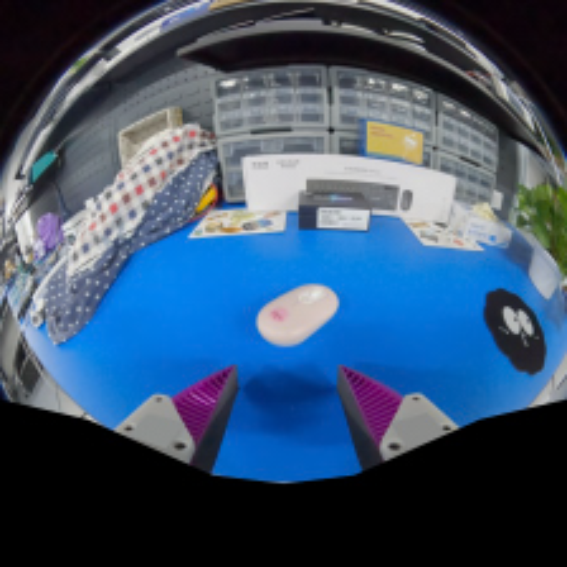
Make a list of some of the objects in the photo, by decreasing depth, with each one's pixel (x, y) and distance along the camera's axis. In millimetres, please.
- woven basket: [132, 137]; 535 mm
- illustrated paper card: [218, 221]; 500 mm
- clear plastic drawer cabinet: [234, 150]; 482 mm
- clear plastic drawer cabinet: [342, 143]; 443 mm
- illustrated paper card: [429, 234]; 419 mm
- small black box: [332, 211]; 407 mm
- yellow and blue box: [378, 140]; 375 mm
- checkered cloth: [115, 213]; 358 mm
- pink computer mouse: [289, 320]; 230 mm

